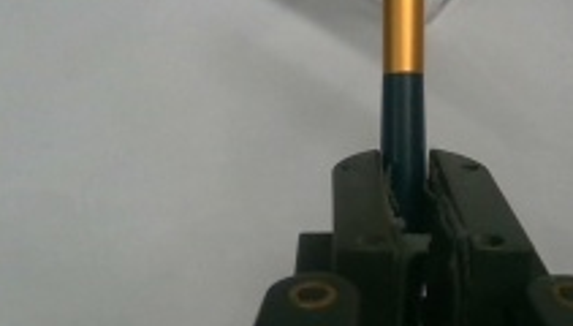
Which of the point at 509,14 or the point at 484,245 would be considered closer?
the point at 484,245

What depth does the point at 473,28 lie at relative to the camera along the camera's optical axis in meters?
0.197

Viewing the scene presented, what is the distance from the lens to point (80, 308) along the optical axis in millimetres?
187

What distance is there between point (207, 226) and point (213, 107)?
1.67 inches

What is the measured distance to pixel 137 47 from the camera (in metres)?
0.221

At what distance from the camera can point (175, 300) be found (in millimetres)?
182

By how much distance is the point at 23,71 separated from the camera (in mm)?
227

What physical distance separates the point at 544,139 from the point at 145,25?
14.6 cm

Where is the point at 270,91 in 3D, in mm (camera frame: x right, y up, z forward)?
(-5, 24, 203)

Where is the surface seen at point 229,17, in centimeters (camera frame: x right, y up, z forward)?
(-2.0, 5.3, 21.8)

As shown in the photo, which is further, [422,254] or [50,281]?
[50,281]

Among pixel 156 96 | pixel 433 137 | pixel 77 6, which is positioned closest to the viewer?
pixel 433 137

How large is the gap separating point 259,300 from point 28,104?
11.3cm

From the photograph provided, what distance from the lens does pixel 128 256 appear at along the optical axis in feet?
0.626

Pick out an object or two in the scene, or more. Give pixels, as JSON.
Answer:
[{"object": "dark handle", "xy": [405, 139]}]

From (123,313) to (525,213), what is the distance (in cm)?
12.5

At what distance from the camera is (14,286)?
0.195m

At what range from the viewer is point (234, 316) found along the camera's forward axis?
0.176 metres
